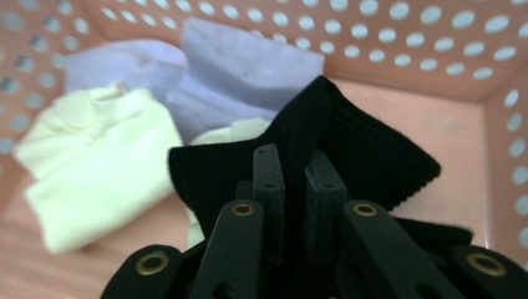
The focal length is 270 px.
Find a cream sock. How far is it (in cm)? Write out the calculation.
Position in the image: (99, 162)
Opposite edges: (27, 190), (174, 127)
Apparent size = √((174 − 27)² + (190 − 127)²) = 160 px
Physical size ≈ 8.3 cm
Distance from the camera = focal length × physical size / apparent size = 270 × 8.3 / 160 = 14.0 cm
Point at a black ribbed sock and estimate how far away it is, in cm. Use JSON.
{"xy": [366, 143], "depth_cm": 12.1}
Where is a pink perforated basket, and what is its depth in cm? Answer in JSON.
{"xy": [422, 106], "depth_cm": 17.0}
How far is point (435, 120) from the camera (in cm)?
16.6
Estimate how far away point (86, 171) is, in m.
0.136
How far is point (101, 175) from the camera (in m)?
0.135
